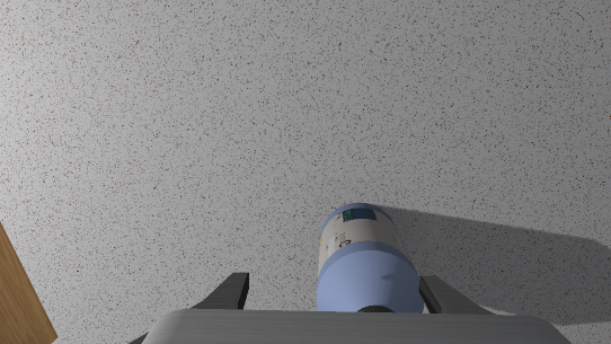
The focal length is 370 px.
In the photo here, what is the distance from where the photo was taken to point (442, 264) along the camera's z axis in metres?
0.325

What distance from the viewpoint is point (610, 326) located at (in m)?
0.327

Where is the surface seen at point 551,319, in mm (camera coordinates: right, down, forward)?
(216, 129, 329)

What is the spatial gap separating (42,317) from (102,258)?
3.697 feet

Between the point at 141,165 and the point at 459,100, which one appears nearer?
the point at 459,100

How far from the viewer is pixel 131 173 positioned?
0.327m

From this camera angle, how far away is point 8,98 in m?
0.319

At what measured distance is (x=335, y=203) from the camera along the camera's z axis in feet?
1.050

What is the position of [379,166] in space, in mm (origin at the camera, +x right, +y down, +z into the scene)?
(62, -5, 310)

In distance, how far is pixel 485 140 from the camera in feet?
0.984

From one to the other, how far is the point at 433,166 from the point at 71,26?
32.0cm

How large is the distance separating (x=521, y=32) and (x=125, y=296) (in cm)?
40.9

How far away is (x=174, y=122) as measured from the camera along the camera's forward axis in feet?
1.030

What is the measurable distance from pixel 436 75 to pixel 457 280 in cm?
17.7

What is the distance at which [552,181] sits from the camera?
303 millimetres
